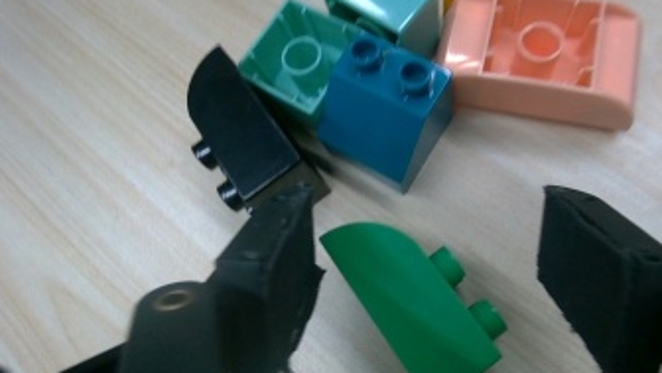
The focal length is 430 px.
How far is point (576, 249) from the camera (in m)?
0.081
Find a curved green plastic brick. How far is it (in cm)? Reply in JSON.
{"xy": [440, 334], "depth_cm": 9.6}
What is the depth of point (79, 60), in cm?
17.3
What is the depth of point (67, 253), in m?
0.149
